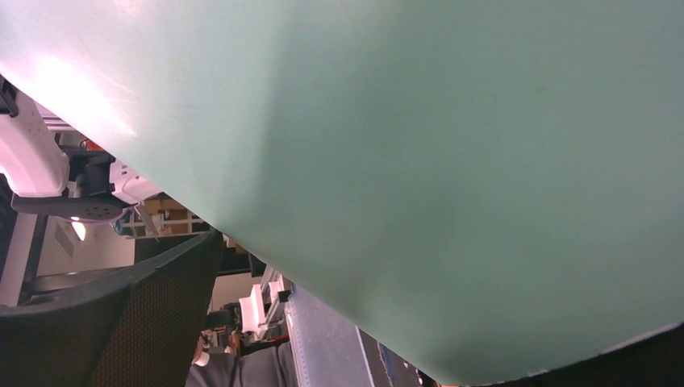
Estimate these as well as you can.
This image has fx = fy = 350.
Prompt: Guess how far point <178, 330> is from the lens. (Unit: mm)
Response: Around 108 millimetres.

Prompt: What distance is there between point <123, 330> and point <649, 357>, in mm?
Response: About 100 millimetres, straight-line.

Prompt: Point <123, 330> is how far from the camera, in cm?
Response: Approximately 8.1 centimetres.

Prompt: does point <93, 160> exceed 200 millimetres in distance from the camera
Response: yes

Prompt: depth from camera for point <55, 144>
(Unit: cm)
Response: 44.1 centimetres from the camera.

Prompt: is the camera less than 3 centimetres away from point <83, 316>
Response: no

